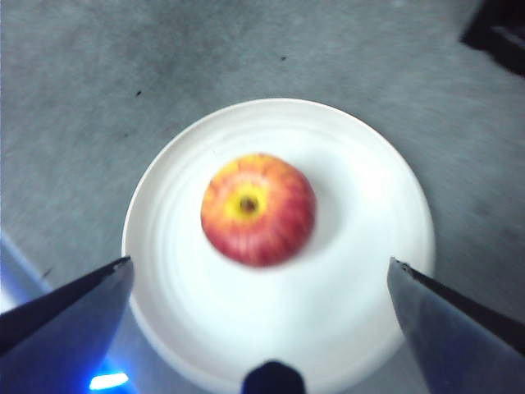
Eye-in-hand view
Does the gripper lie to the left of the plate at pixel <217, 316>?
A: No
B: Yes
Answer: A
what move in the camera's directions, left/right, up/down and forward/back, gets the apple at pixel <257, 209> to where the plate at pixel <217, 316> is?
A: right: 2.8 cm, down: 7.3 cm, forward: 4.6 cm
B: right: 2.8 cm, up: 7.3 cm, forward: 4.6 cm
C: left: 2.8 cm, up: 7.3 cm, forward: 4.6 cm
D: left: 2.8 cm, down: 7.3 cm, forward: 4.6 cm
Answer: D
